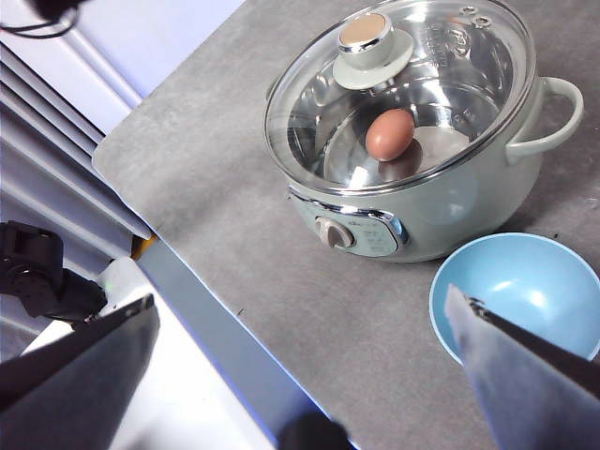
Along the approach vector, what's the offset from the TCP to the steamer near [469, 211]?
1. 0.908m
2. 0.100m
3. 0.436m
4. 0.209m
4. 0.209m
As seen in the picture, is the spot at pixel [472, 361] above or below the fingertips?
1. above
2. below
2. below
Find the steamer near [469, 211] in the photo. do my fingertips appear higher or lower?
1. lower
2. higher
1. lower
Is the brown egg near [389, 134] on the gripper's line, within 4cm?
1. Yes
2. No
2. No
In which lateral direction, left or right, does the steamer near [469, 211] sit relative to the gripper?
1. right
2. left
1. right
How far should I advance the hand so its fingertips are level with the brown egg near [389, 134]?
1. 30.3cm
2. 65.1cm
1. 30.3cm
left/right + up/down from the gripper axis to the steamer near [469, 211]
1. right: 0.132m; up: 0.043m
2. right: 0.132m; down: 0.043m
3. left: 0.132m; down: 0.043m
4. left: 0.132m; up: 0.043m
2. right: 0.132m; down: 0.043m
